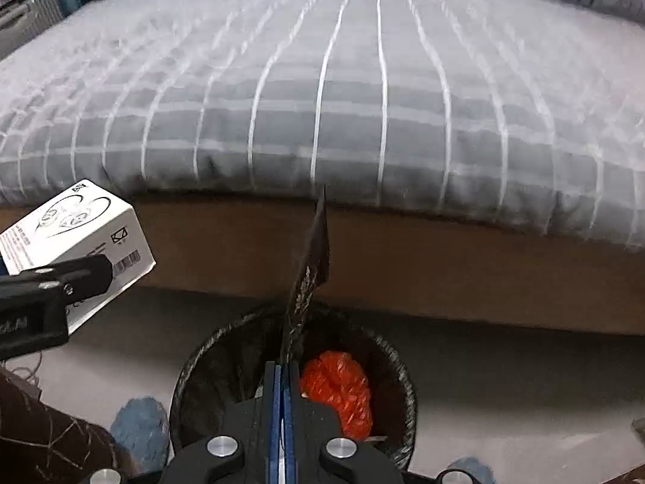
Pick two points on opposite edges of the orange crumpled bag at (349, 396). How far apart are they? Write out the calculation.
Real size ≈ 11.5 cm
Opposite edges: (310, 359), (373, 418)
Size in the image = √((373 − 310)² + (418 − 359)²) = 86 px
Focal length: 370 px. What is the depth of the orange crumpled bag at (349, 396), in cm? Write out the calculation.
Distance = focal length × real size / size in the image = 370 × 11.5 / 86 = 49.5 cm
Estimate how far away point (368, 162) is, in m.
0.253
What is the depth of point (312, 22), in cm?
37.6
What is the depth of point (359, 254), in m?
0.363
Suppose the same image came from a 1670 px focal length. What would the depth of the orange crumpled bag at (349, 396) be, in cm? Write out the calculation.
Distance = focal length × real size / size in the image = 1670 × 11.5 / 86 = 223.3 cm
